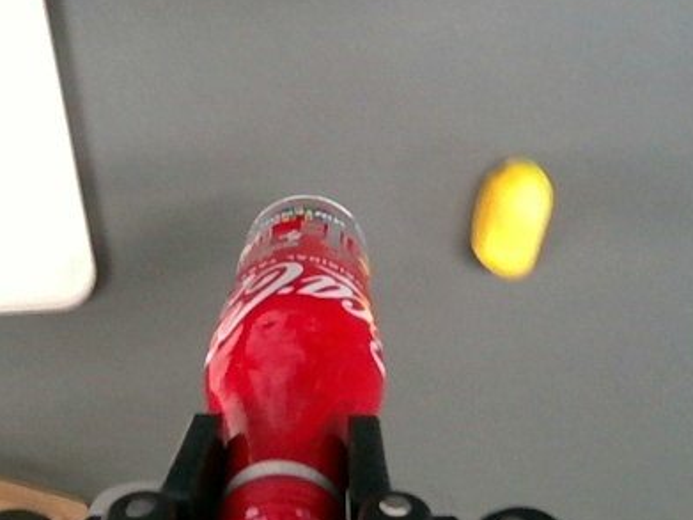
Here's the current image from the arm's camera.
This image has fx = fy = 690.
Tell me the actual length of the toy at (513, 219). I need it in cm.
8.5
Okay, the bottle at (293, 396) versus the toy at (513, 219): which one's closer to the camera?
bottle
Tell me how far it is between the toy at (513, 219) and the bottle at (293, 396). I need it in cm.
34.6
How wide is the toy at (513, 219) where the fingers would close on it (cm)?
5.4
